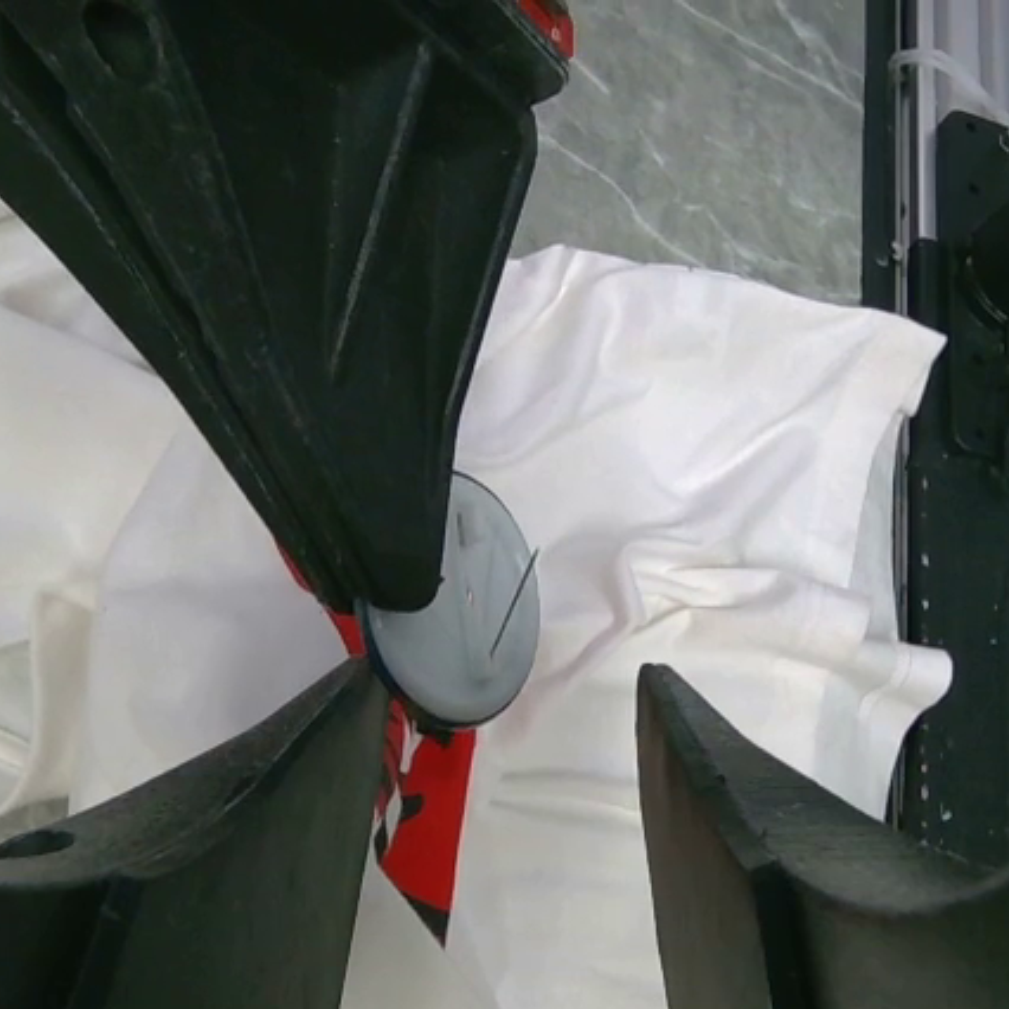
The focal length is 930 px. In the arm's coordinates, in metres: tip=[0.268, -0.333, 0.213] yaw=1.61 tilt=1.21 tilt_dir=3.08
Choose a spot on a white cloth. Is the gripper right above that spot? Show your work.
White cloth: pixel (46, 602)
Where the gripper would land: (502, 691)
Offset right in the image ≈ -0.115 m
Offset up in the image ≈ 0.049 m
Image right, in the arm's axes = (cos(yaw), sin(yaw)) = (cos(1.61), sin(1.61)) = (-0.039, 0.999)
Image up, in the arm's axes = (-sin(yaw), cos(yaw)) = (-0.999, -0.039)
Move = offset right × image right + offset up × image up = -0.115 × (-0.039, 0.999) + 0.049 × (-0.999, -0.039) = (-0.044, -0.117) m
New position = tip + move = (0.268, -0.333) + (-0.044, -0.117) = (0.224, -0.450) m
Distance to move = √((-0.044)² + (-0.117)²) = 0.125 m
Lined up (within 0.02 m)? 0.125 ≥ 0.02, so no
